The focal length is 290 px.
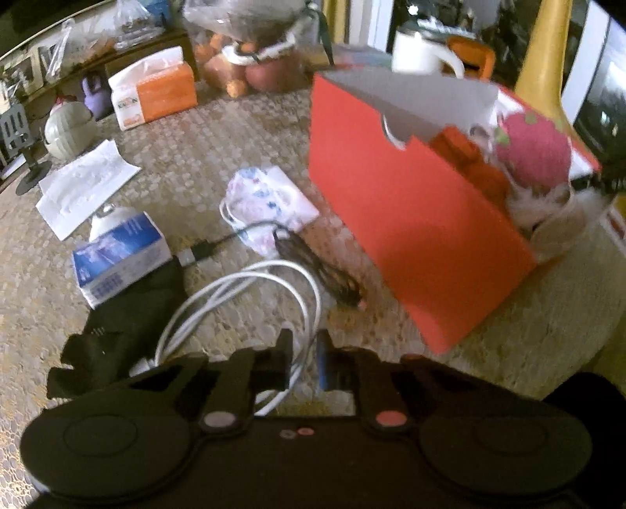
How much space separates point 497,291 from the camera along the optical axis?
4.61 inches

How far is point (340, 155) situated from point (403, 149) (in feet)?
0.236

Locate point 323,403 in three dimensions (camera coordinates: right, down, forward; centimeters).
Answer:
(1.0, 8.3, 16.3)

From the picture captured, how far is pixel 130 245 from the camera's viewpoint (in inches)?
7.29

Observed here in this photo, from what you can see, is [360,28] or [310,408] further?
[360,28]

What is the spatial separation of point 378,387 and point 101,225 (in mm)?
250

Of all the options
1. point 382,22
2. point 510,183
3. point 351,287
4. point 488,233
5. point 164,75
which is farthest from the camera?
point 382,22

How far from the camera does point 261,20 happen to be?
0.295 m

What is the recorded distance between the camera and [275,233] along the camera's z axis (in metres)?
0.232

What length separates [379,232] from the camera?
202mm

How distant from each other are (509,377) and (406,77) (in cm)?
28.2

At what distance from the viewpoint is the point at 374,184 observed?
0.187 metres

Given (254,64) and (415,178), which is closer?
(415,178)

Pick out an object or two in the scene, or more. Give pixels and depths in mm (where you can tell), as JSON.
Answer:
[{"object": "round desk", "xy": [204, 157], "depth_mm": 306}, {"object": "black cable", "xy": [313, 262]}, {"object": "white cable", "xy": [250, 286]}]

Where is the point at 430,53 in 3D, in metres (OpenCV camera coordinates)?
(0.201, -0.347, 0.349)

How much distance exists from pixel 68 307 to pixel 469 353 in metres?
0.326

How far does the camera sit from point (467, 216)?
12.2 cm

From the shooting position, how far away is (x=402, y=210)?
0.169 metres
